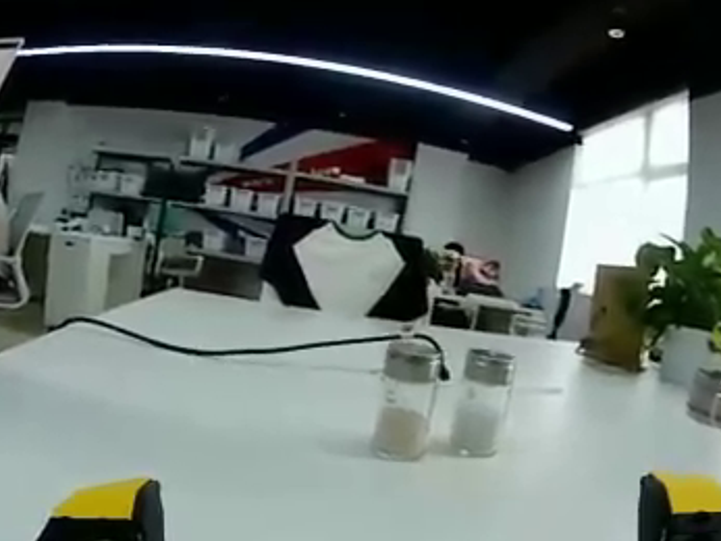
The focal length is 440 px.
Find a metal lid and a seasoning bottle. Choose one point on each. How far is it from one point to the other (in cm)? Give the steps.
Metal lid: at (485, 367), depth ~ 36.4 cm
Seasoning bottle: at (412, 367), depth ~ 33.2 cm
Difference in the image plane ~ 6.2 cm
Depth difference = 36.4 - 33.2 = 3.2 cm
Total distance = sqrt(difference in the image plane**2 + depth difference**2) = sqrt(6.2**2 + 3.2**2) = 7.0 cm
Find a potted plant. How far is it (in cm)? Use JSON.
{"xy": [707, 286], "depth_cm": 79.6}
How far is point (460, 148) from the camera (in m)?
5.389
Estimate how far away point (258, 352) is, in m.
0.546
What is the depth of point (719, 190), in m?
2.370
